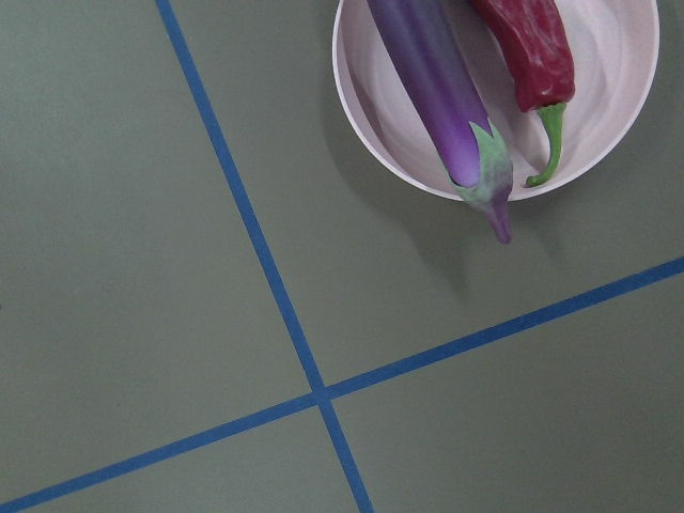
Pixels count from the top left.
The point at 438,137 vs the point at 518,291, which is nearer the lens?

The point at 438,137 is the nearer one.

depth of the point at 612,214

Somewhere near 13.2in.

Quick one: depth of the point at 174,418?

15.0in or so.

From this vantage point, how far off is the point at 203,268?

That's 14.7in.

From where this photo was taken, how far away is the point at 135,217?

I'd estimate 15.0in.

